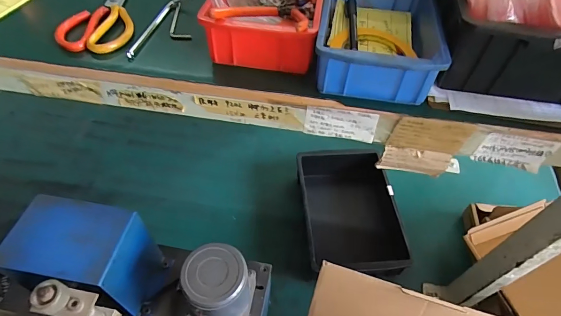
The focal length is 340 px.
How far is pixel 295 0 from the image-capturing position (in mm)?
498

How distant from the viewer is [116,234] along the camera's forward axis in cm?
40.3

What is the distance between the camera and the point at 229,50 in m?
0.41

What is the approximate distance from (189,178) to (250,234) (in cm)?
23.2

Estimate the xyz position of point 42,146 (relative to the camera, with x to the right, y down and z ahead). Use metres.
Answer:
(-0.636, -0.030, 0.923)

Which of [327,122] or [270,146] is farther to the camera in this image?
[270,146]

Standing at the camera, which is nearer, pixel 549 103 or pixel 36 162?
pixel 549 103

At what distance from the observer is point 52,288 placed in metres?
0.27

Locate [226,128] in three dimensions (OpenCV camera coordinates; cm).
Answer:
(-15.5, -8.4, 98.8)

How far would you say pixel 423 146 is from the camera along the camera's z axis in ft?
1.36

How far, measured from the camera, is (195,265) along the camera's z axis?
15.64 inches

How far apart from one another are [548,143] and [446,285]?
41.9cm

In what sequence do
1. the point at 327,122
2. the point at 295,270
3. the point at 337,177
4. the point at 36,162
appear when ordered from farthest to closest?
the point at 36,162
the point at 337,177
the point at 295,270
the point at 327,122

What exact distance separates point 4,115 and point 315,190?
0.92 metres

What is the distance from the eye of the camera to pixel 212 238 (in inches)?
30.62

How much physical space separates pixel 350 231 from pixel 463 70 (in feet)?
1.61

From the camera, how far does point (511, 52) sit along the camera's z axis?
34.7 centimetres

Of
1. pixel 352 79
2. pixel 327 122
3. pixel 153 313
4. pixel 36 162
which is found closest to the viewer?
pixel 352 79

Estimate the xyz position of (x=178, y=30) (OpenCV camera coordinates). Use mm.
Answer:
(-138, -173, 473)

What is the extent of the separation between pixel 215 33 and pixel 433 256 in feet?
2.12

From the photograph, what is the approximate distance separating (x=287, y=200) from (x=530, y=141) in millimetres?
530

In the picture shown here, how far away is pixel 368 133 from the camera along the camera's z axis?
1.362 feet

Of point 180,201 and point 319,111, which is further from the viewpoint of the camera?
point 180,201
